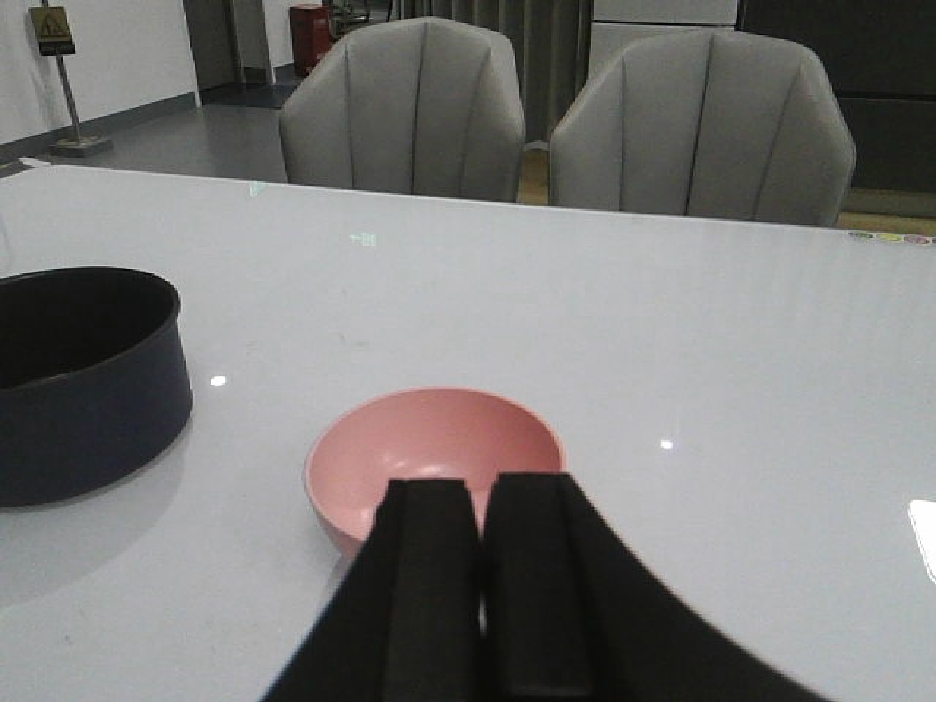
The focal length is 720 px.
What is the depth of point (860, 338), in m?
0.605
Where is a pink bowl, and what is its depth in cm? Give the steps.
Position in the image: (427, 432)
Edges: (306, 490), (550, 430)
Span in pixels = sqrt((550 - 306)^2 + (490 - 430)^2) = 251 px
Actual span ≈ 13.8 cm
Depth = focal length * actual span / span in pixels = 720 * 13.8 / 251 = 39.6 cm
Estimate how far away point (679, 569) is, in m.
0.385
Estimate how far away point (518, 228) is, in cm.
84.0
